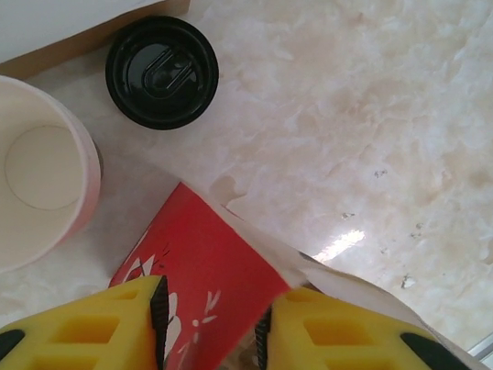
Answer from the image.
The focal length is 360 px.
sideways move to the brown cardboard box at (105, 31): Left by 8 cm.
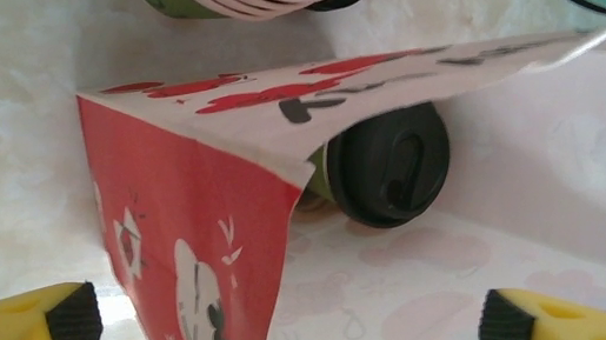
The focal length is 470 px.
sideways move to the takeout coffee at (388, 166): Right by 6 cm.
